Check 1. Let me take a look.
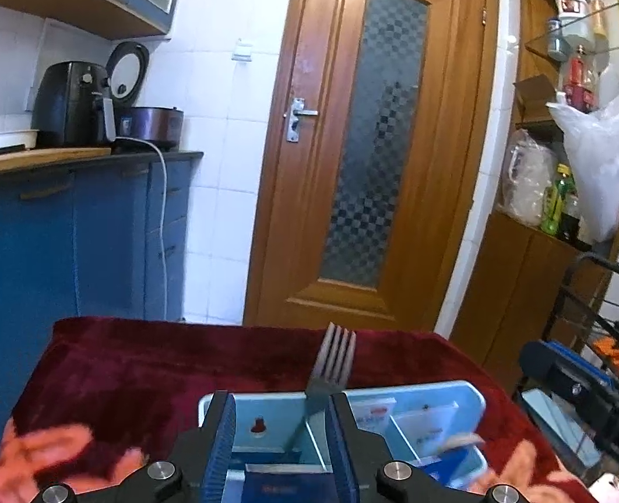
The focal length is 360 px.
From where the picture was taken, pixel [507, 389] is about 91.3 centimetres away.
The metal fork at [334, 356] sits 21.0 centimetres from the camera.
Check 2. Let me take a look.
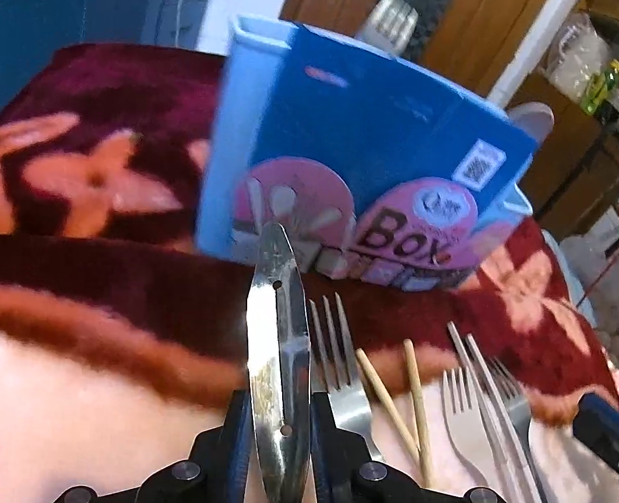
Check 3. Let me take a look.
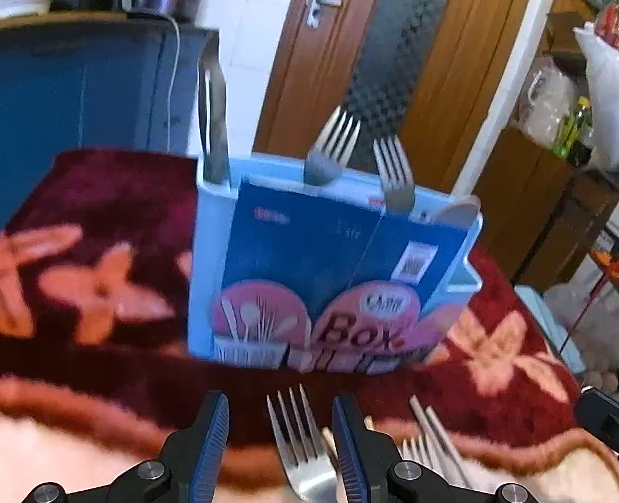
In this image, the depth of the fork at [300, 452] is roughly 16.6 centimetres.
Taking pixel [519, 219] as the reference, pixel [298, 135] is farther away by 46.2 centimetres.
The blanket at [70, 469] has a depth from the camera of 12.0 centimetres.
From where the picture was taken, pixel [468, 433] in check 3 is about 21.0 centimetres away.
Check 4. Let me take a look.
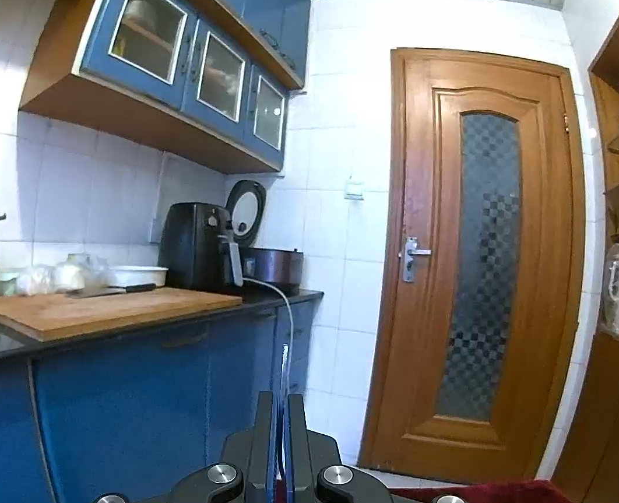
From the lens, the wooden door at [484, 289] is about 132.7 centimetres away.
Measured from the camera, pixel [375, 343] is 147.6 centimetres away.
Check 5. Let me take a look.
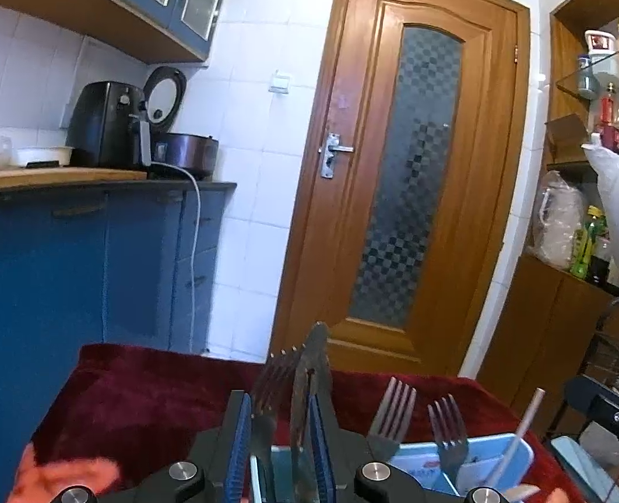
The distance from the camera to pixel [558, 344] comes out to 83.9 centimetres.
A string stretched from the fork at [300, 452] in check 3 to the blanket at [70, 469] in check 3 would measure 12.0 centimetres.
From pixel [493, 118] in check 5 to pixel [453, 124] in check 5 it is 18.7 centimetres.
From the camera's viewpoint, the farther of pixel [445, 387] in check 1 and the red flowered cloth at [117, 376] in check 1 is the red flowered cloth at [117, 376] in check 1.
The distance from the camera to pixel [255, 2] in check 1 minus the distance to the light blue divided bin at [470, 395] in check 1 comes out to 100.7 centimetres.
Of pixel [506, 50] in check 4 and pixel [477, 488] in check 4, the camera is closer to pixel [477, 488] in check 4.
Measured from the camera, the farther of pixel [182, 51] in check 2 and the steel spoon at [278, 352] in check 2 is pixel [182, 51] in check 2.
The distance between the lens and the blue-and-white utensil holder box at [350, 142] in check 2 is 13.5 centimetres.
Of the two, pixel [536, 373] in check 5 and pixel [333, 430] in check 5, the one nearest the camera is pixel [333, 430] in check 5.
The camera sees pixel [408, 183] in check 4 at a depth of 144.1 centimetres.
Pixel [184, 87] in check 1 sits 134.9 centimetres from the camera.
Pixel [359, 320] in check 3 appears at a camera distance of 19.8 centimetres.
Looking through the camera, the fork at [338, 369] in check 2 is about 15.1 centimetres away.
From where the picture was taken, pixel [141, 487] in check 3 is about 5.9 centimetres away.
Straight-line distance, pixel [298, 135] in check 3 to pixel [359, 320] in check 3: 134.8 centimetres.
